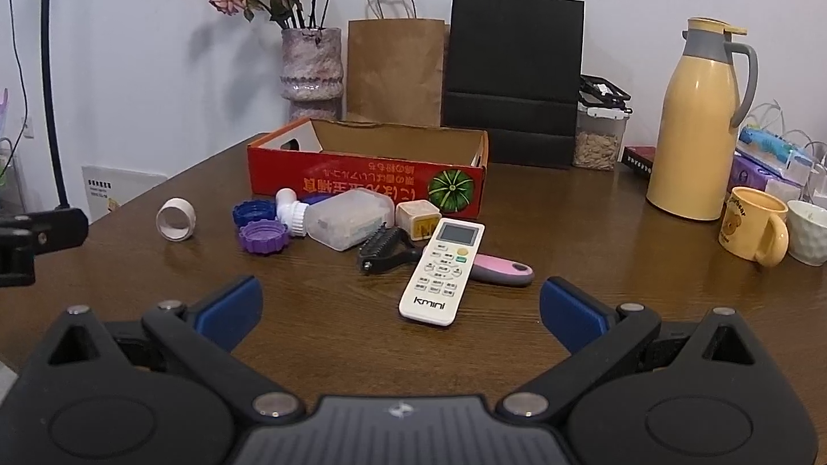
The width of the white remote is 48 mm.
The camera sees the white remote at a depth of 369 mm.
